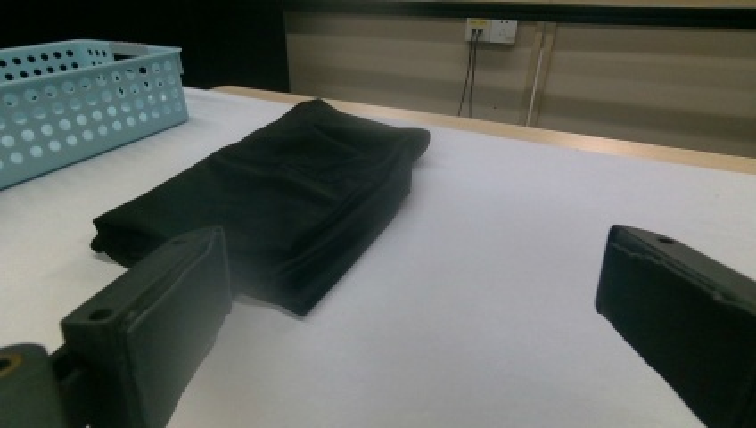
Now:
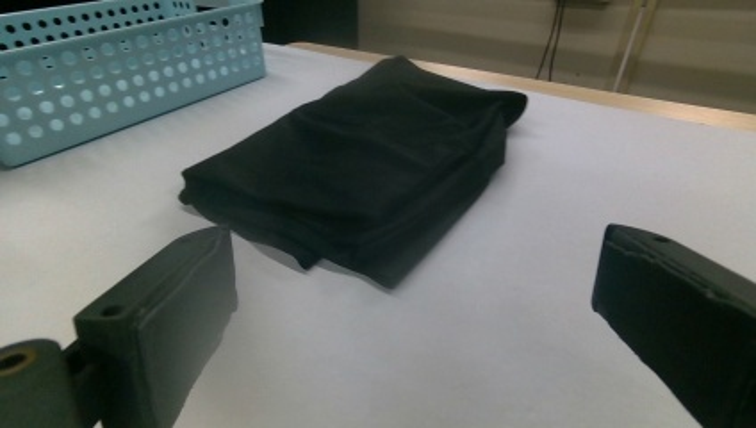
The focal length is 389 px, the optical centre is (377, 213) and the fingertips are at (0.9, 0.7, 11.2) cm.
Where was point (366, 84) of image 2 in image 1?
[283, 126]
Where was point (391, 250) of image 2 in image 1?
[302, 279]
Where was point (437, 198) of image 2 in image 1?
[345, 229]
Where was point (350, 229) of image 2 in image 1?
[263, 262]
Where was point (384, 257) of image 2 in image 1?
[295, 287]
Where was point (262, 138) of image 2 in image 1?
[180, 182]
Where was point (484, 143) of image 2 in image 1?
[390, 176]
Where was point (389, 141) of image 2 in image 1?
[303, 179]
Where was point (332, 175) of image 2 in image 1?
[248, 214]
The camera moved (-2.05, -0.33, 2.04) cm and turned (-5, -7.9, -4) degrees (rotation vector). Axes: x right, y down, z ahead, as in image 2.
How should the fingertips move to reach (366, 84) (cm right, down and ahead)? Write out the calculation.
Same point in image 1: (283, 126)
Lens distortion: small
Corrected for the turn = (283, 126) rotated by (5, 7.9, 4) degrees = (344, 87)
Parallax in x = 344 - 366 = -22 px
Pixels from centre = 344 - 377 = -33 px
Depth = (focal length · move right - pixels from centre · move ahead) / parallax = (389 · (-2.05) - (-33) · 2.04) / (-22) = (-797.45 - (-67.32)) / (-22) = -730.13 / (-22) = 33.2 cm
Right of the camera = (x - centre x) · depth / focal length = (366 - 377) · 33.2 / 389 = -0.9 cm
Down from the camera = (y - centre y) · depth / focal length = (84 - 213) · 33.2 / 389 = -11.0 cm
From the fingertips = (right, down, depth) - fingertips = (-0.9, -11.0, 33.2) - (0.9, 0.7, 11.2) = (-1.8, -11.7, 22.0) cm
Between the fingers? no
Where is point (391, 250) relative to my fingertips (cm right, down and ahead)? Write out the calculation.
Same point in image 1: (302, 279)
Lens distortion: small
Corrected for the turn = (302, 279) rotated by (5, 7.9, 4) degrees = (354, 240)
Parallax in x = 354 - 391 = -37 px
Pixels from centre = 354 - 377 = -23 px
Depth = (focal length · move right - pixels from centre · move ahead) / parallax = (389 · (-2.05) - (-23) · 2.04) / (-37) = (-797.45 - (-46.92)) / (-37) = -750.53 / (-37) = 20.3 cm
Right of the camera = (x - centre x) · depth / focal length = (391 - 377) · 20.3 / 389 = 0.7 cm
Down from the camera = (y - centre y) · depth / focal length = (250 - 213) · 20.3 / 389 = 1.9 cm
From the fingertips = (right, down, depth) - fingertips = (0.7, 1.9, 20.3) - (0.9, 0.7, 11.2) = (-0.2, 1.2, 9.1) cm
Between the fingers? no
